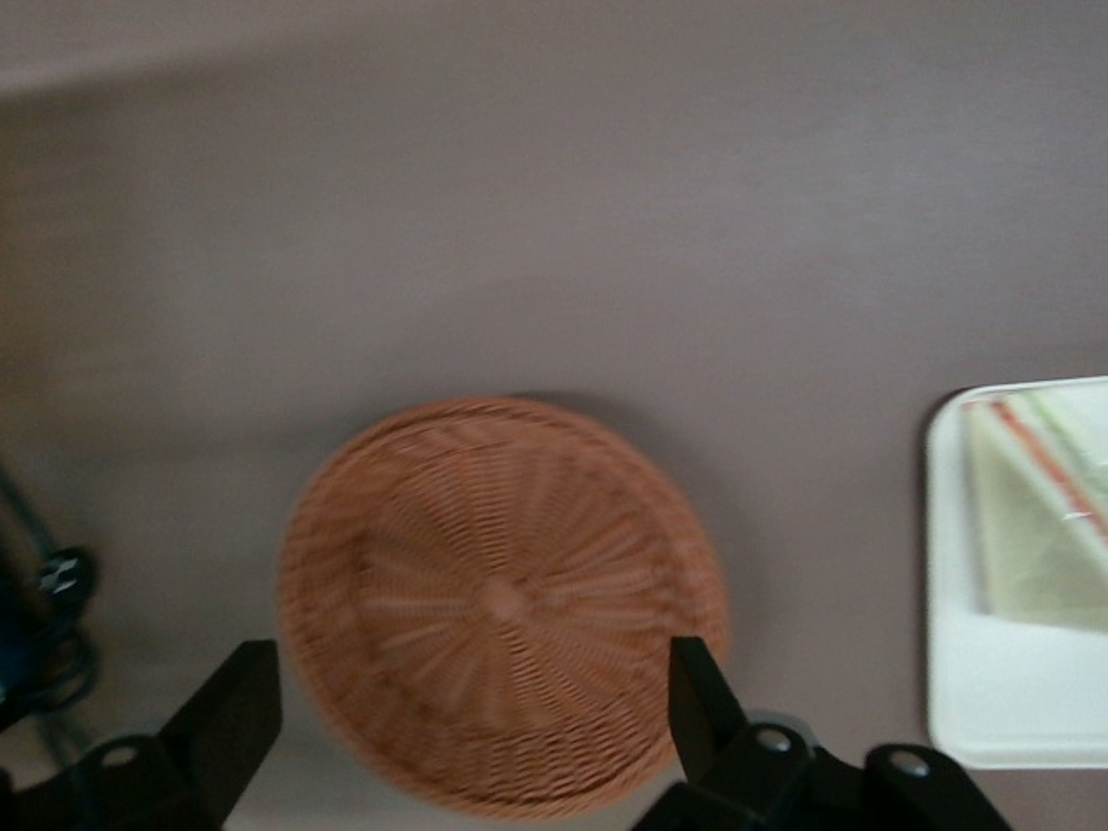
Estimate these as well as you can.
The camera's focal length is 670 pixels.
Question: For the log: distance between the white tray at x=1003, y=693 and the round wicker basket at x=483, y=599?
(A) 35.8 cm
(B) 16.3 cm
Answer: A

